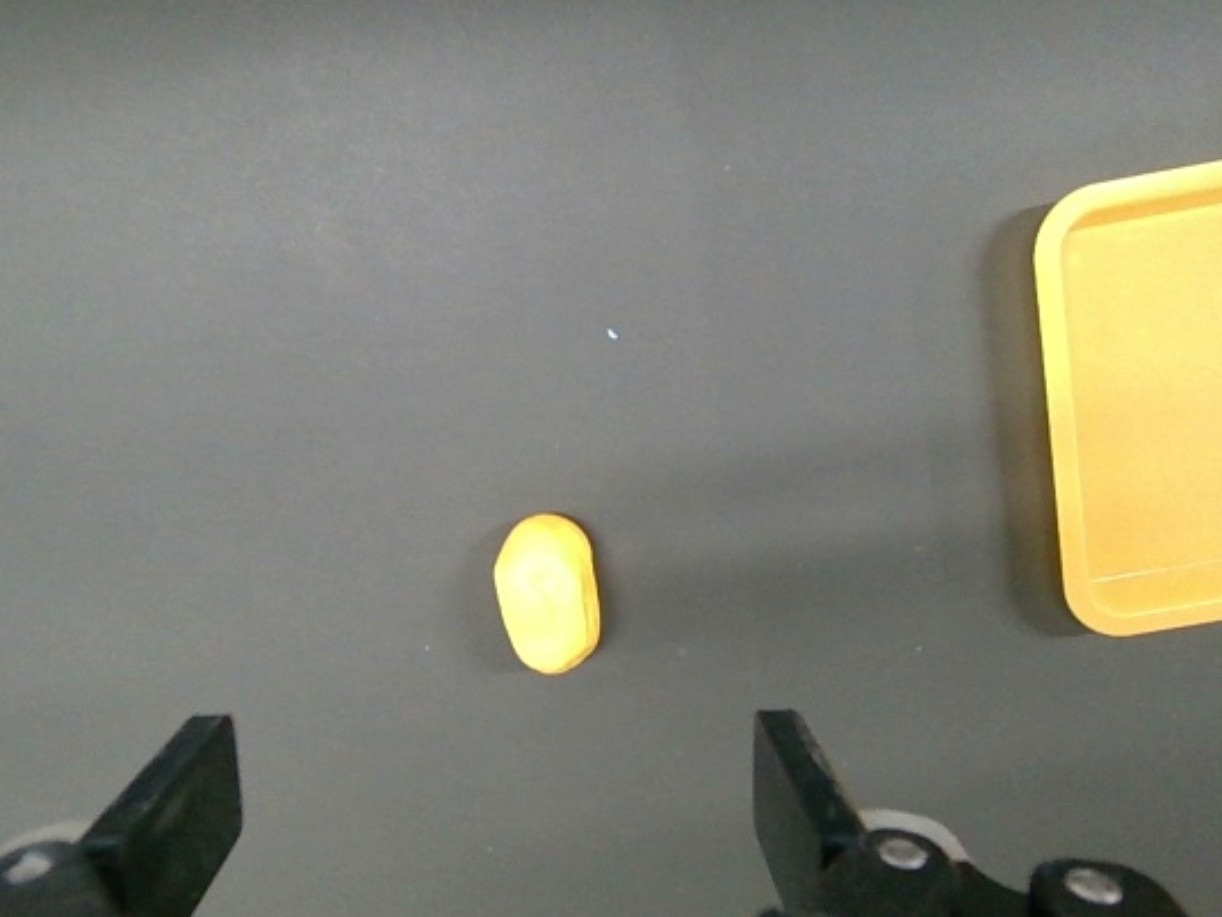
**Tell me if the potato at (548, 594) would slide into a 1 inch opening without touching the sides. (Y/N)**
N

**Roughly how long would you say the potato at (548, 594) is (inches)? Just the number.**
3.6

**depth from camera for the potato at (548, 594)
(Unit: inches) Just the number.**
19.3

